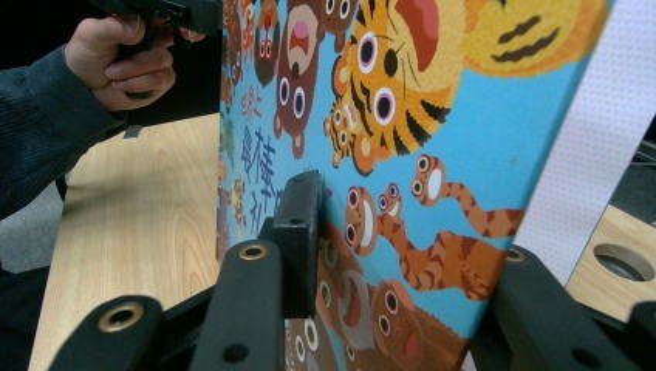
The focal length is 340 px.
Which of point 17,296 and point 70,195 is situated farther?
point 70,195

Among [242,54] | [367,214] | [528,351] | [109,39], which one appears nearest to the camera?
[528,351]

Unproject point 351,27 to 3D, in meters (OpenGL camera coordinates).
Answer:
(0.006, 0.038, -0.081)

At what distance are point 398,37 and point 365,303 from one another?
0.059 meters

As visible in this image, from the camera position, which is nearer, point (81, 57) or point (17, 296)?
point (81, 57)

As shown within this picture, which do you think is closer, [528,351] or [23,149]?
[528,351]

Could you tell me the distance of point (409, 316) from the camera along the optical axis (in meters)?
0.066

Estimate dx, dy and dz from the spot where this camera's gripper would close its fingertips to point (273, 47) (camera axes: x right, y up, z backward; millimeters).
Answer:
(-33, 68, -37)

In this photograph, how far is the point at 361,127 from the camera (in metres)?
0.079

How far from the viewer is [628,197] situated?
4.546 ft

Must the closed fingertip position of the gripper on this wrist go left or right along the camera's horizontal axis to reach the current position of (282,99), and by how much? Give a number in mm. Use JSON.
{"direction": "left", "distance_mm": 27}

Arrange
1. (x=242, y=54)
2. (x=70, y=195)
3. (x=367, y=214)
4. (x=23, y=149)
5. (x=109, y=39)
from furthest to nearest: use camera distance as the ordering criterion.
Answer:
(x=70, y=195), (x=23, y=149), (x=109, y=39), (x=242, y=54), (x=367, y=214)

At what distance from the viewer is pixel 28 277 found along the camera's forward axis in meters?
0.350

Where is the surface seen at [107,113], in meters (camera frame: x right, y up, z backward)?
(-0.212, 0.069, -0.322)

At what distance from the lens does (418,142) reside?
0.062 metres

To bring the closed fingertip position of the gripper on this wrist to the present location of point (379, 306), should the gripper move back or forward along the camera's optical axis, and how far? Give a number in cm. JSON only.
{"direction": "back", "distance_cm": 3.7}

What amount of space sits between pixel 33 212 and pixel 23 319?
1.363 metres

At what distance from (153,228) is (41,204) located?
141.3 centimetres

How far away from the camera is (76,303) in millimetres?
296

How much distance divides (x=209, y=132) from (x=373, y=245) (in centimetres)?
54.9

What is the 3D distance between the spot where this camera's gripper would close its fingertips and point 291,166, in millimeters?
31

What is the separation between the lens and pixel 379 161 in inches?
2.87

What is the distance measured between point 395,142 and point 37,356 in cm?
33.4

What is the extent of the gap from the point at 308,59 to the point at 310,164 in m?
0.032

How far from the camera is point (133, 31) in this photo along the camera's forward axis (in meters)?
0.256

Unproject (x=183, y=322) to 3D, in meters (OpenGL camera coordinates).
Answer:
(-0.027, -0.026, -0.063)

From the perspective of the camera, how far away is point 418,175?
6.2 cm
